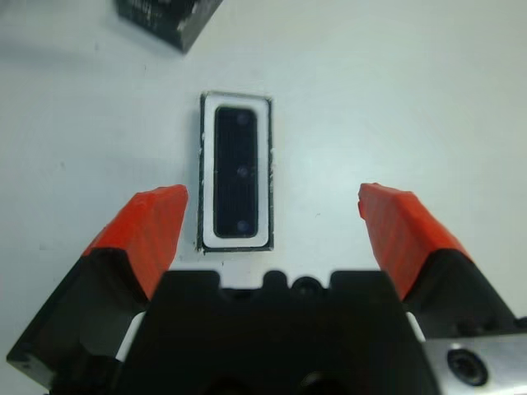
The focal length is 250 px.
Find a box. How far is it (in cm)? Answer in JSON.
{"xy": [207, 165], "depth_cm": 16.1}
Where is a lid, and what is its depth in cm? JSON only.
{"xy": [165, 16], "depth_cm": 15.9}
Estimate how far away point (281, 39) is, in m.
0.204
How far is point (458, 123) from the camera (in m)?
0.239
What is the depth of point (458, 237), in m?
0.224
